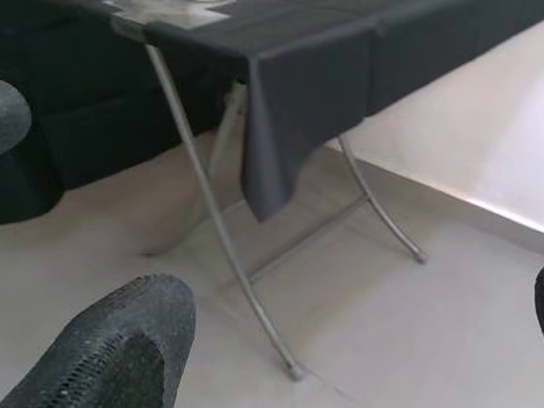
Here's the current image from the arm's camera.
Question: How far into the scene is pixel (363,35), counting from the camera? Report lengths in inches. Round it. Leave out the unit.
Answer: 22

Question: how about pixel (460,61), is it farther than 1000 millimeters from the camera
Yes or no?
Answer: no

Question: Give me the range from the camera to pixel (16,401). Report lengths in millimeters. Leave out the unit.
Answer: 66

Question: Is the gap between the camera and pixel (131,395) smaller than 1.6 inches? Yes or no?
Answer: no

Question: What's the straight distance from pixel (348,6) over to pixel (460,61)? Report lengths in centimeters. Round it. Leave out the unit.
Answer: 22

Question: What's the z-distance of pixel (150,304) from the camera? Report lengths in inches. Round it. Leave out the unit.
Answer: 3

